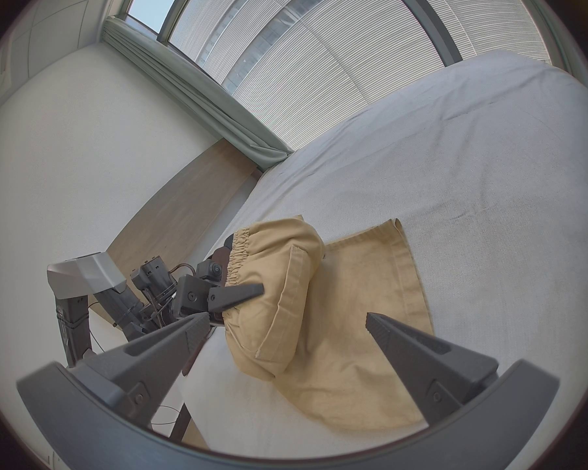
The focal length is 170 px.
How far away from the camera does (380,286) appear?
20.7 centimetres

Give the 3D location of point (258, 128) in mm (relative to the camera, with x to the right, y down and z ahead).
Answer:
(-259, -801, 1121)

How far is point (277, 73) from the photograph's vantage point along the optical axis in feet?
2.83

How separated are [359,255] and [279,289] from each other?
5.74 inches

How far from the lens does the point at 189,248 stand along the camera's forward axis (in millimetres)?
894

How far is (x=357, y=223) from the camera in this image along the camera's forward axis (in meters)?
0.31

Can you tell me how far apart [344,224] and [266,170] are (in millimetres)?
1183

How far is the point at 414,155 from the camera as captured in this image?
0.994 ft

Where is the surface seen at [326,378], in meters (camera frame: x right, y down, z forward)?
(0.042, 0.178, 0.171)

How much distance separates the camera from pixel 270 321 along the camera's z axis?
0.16 m

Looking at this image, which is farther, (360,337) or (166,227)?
(166,227)

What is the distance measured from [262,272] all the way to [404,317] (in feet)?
0.55

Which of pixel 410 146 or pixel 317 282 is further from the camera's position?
pixel 410 146

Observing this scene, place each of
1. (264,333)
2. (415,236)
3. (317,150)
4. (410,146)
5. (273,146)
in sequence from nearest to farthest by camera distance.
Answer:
1. (264,333)
2. (415,236)
3. (410,146)
4. (317,150)
5. (273,146)

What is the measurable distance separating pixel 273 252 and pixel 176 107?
5.423 ft

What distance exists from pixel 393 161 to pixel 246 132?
1.16 m

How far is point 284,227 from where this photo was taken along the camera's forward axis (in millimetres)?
208

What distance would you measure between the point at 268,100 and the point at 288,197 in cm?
93.2

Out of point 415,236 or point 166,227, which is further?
point 166,227

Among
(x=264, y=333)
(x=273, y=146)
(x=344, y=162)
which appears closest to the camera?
(x=264, y=333)

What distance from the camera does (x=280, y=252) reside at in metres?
0.19

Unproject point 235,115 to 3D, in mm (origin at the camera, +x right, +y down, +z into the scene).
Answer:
(-425, -884, 1041)

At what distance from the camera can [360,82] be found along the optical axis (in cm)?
80.2
